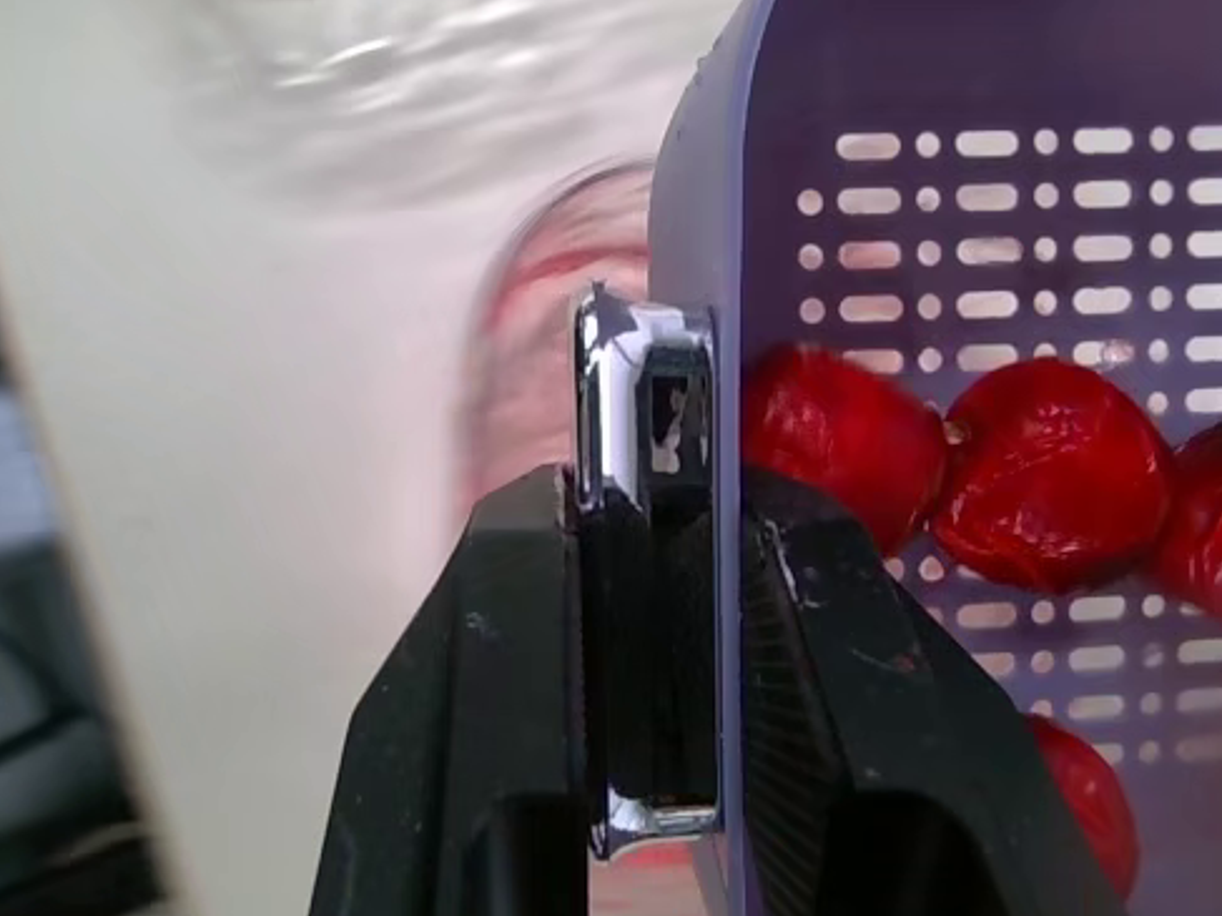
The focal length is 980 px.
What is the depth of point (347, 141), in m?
0.249
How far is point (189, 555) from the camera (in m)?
0.236
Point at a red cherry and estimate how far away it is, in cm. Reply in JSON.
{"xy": [1057, 488], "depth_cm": 12.4}
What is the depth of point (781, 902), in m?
0.067
